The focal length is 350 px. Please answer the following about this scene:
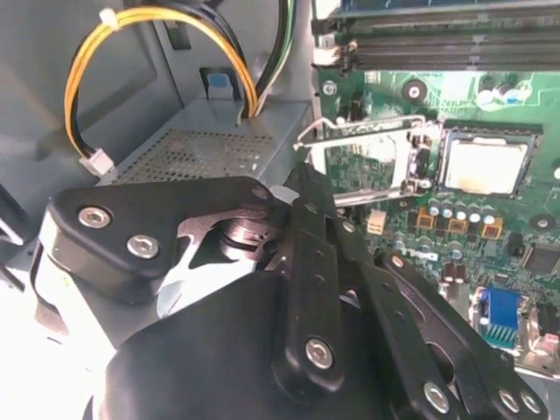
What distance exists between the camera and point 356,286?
101 mm

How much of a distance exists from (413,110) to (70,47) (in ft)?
0.571

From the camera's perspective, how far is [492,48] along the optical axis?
0.466 feet

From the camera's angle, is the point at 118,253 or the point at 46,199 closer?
the point at 118,253

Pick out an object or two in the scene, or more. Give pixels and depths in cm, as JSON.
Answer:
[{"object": "cpu", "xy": [483, 166], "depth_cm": 17.5}]

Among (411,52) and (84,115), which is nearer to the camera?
(411,52)

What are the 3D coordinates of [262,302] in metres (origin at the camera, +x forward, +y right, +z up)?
(0.082, -0.004, -0.022)

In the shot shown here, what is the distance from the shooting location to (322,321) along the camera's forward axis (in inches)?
2.90

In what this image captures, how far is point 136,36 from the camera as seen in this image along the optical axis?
0.663 ft

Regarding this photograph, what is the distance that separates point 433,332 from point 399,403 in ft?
0.134

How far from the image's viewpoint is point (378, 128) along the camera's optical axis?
7.47 inches

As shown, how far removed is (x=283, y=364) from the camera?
2.55 inches

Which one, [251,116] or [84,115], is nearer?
[84,115]

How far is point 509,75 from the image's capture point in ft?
0.495

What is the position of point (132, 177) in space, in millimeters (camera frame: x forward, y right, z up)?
(181, -77, 15)

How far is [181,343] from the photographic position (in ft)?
0.214

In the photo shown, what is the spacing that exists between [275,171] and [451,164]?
93 mm

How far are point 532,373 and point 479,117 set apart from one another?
17.3 cm
